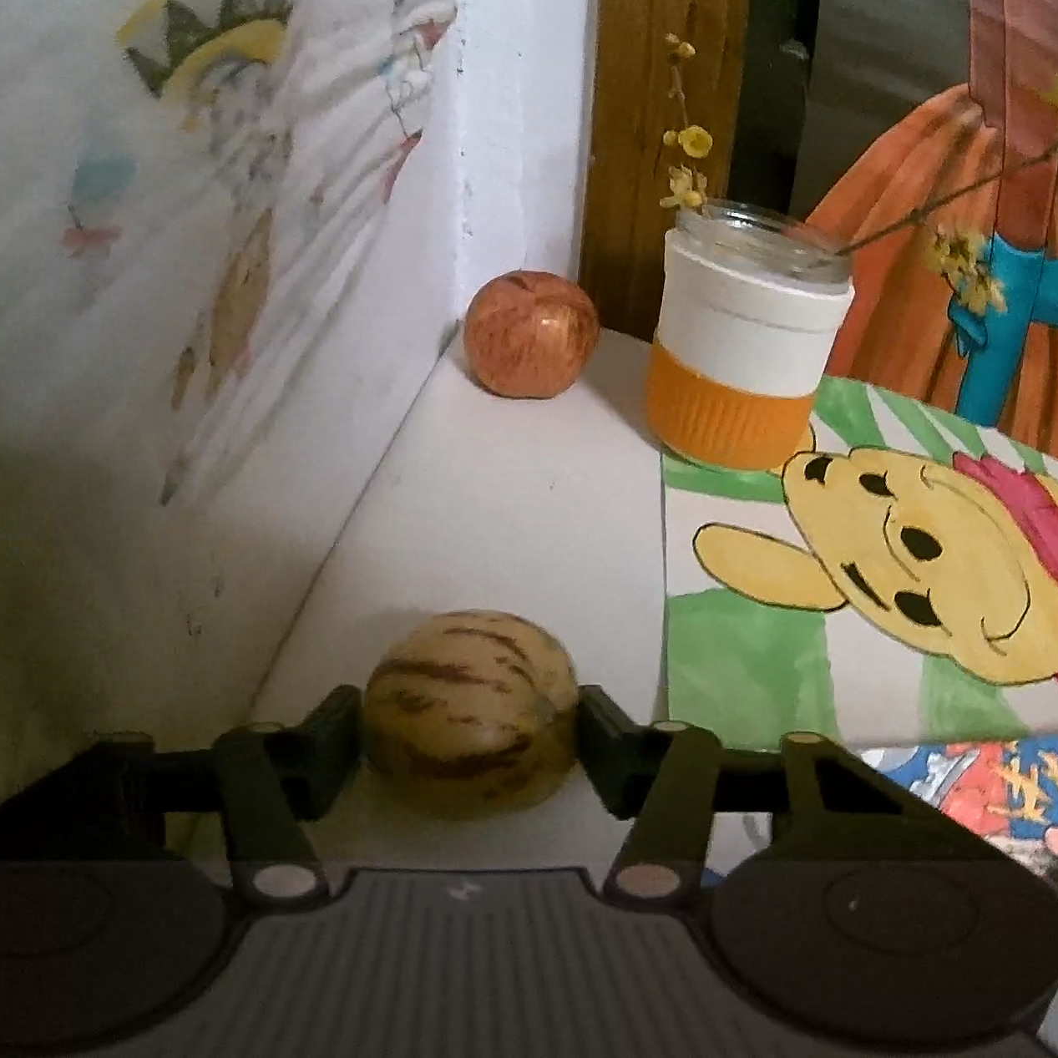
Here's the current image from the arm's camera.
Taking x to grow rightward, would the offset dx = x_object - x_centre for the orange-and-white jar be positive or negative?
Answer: Positive.
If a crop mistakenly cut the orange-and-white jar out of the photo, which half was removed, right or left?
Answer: Right.
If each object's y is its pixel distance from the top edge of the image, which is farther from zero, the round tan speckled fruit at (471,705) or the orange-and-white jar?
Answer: The round tan speckled fruit.
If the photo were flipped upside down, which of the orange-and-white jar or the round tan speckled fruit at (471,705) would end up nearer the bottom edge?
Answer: The orange-and-white jar.
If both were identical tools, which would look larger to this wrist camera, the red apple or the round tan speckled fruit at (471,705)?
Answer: The round tan speckled fruit.
